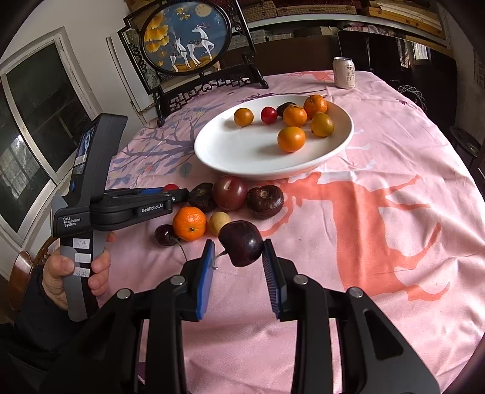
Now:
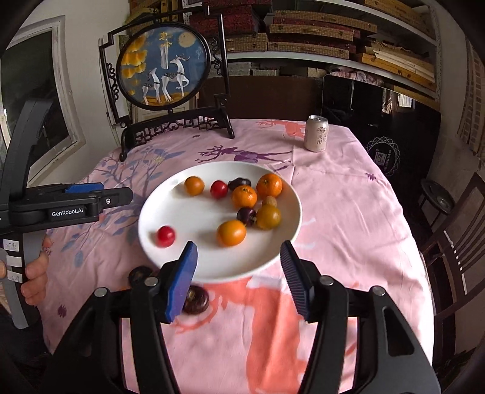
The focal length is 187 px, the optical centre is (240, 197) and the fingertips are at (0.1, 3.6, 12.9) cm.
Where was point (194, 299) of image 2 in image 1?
[268, 196]
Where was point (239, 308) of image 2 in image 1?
[315, 203]
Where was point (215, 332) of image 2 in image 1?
[296, 231]
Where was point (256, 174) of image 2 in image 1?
[301, 99]
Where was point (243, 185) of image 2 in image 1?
[292, 105]
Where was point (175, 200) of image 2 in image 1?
[227, 132]
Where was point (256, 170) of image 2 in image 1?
[299, 97]
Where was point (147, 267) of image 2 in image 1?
[208, 183]
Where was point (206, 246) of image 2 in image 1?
[269, 156]
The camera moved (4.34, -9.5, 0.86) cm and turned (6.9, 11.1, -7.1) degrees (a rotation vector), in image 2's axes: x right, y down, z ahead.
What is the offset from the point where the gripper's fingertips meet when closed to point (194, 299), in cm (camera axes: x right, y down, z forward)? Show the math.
Same point in image 1: (268, 196)
Lens distortion: too large to triangulate
Estimated depth ≈ 18.9 cm
Right of the camera ≈ -5.4 cm
Down from the camera ≈ 11.8 cm
Offset = (right, down, depth) - fingertips = (-5.4, 11.8, 18.9) - (0.1, 3.6, 12.9) = (-5.5, 8.2, 6.0) cm
Between the fingers? no
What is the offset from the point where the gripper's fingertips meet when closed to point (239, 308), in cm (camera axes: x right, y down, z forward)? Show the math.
Same point in image 1: (315, 203)
Lens distortion: too large to triangulate
Estimated depth ≈ 19.6 cm
Right of the camera ≈ -0.1 cm
Down from the camera ≈ 13.3 cm
Offset = (right, down, depth) - fingertips = (-0.1, 13.3, 19.6) - (0.1, 3.6, 12.9) = (-0.2, 9.7, 6.7) cm
Between the fingers? no
